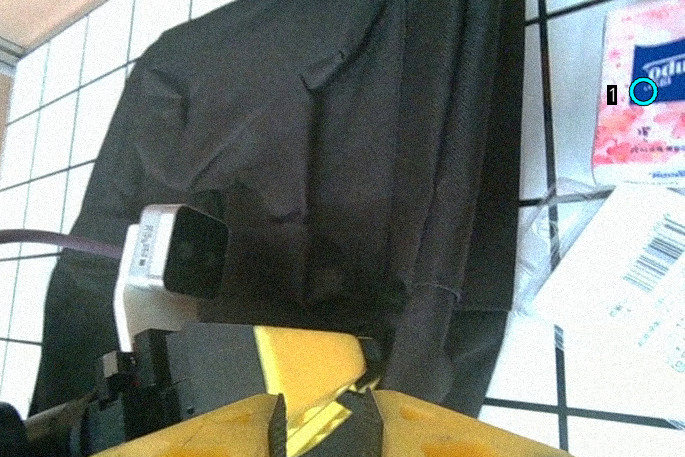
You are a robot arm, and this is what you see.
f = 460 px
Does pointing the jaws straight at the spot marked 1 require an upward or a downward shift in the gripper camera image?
Shift up, then it points at the spot marked 1.
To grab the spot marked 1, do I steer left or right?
Right, that's it.
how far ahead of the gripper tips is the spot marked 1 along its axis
12.3 centimetres more.
